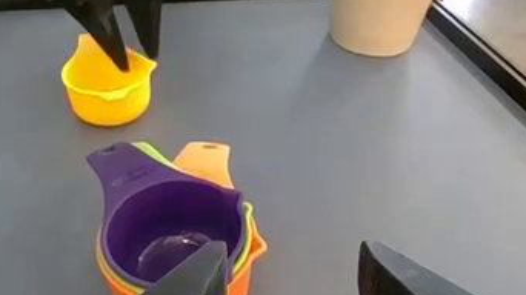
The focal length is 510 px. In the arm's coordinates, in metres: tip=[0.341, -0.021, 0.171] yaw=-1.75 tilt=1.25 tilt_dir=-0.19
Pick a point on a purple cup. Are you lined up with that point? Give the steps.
Purple cup: at (169, 229)
Going straight down, the gripper lands: below the picture
Offset right in the picture ~ -0.062 m
Offset up in the picture ~ 0.155 m
Picture right, in the arm's axes = (cos(yaw), sin(yaw)) = (cos(-1.75), sin(-1.75)) = (-0.178, -0.984)
Picture up, in the arm's axes = (-sin(yaw), cos(yaw)) = (0.984, -0.178)
Move = offset right * picture right + offset up * picture up = -0.062 * (-0.178, -0.984) + 0.155 * (0.984, -0.178) = (0.164, 0.033) m
New position = tip + move = (0.341, -0.021) + (0.164, 0.033) = (0.505, 0.012) m
Distance to move = sqrt(0.164**2 + 0.033**2) = 0.167 m
Lined up (within 0.02 m)? 0.167 >= 0.02, so no
